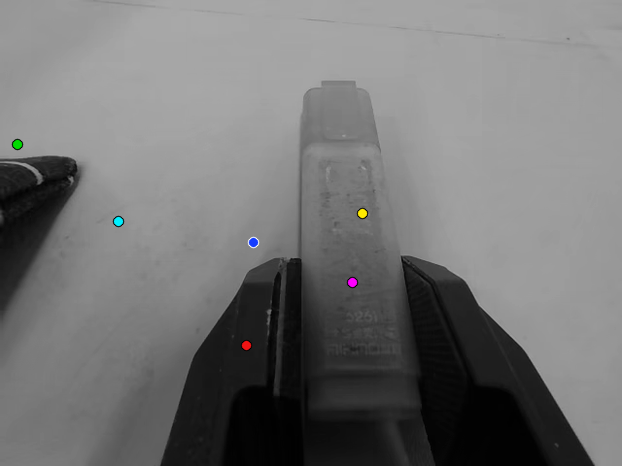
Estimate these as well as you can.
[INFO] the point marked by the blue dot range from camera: 113 mm
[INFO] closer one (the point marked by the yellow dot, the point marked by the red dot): the point marked by the red dot
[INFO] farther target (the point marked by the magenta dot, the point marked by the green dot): the point marked by the green dot
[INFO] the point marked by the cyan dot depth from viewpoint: 117 mm
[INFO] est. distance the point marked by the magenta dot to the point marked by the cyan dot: 78 mm
